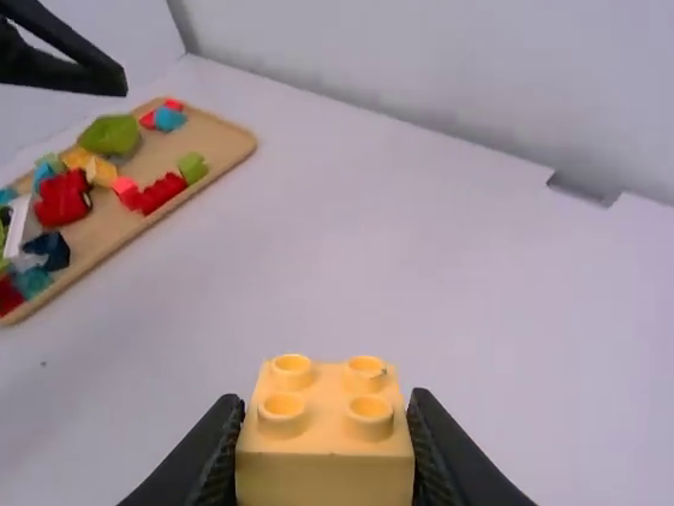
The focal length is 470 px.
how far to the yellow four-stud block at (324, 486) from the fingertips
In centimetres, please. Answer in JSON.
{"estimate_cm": 1.4}
